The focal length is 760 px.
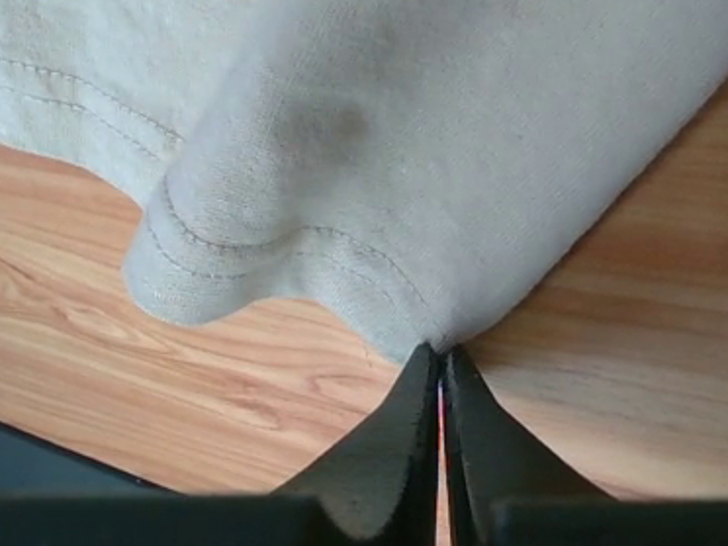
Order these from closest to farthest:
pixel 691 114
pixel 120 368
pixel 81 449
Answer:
pixel 691 114 < pixel 120 368 < pixel 81 449

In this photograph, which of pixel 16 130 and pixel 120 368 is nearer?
pixel 16 130

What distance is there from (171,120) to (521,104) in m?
0.073

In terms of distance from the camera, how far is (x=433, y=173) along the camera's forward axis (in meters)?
0.121

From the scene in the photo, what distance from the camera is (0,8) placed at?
0.501 ft

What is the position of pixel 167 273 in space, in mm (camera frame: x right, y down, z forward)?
(-37, 0, 149)

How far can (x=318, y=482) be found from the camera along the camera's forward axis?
8.5 centimetres

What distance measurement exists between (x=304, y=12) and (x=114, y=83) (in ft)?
0.186

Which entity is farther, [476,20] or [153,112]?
[153,112]

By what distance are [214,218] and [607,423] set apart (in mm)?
80

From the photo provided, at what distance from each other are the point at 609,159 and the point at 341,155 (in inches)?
1.73

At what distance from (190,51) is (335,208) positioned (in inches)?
1.47

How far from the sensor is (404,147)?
0.396 feet

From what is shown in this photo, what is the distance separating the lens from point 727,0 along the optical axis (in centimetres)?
8.3

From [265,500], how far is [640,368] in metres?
0.102

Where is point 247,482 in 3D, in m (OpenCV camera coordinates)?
(-0.034, 0.062, 0.231)

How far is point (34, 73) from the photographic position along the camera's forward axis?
0.516 feet

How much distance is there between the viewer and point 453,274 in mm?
129

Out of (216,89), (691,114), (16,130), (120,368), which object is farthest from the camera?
(120,368)

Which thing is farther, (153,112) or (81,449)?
(81,449)

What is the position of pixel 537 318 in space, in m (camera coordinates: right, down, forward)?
(0.030, 0.008, 0.130)

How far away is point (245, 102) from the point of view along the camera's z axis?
0.121 meters

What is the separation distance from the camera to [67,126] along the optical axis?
16.3cm
